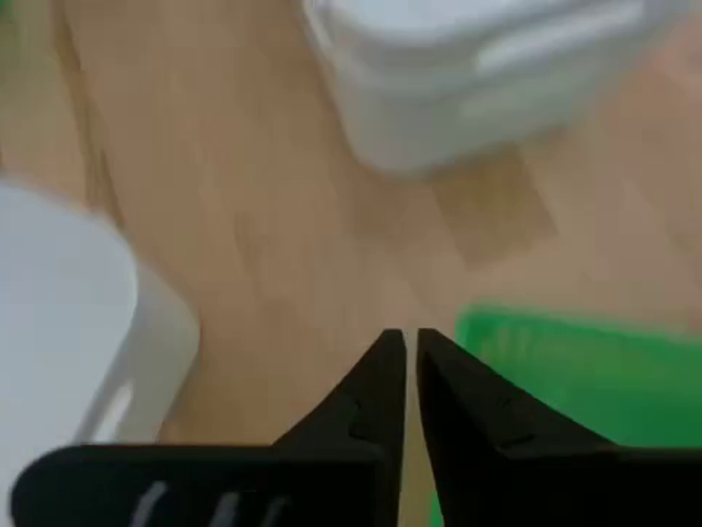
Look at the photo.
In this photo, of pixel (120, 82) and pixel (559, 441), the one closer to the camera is pixel (559, 441).
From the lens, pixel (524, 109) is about 0.183 m away.
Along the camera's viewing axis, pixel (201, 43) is 0.245 m out.
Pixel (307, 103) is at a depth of 0.234 m.
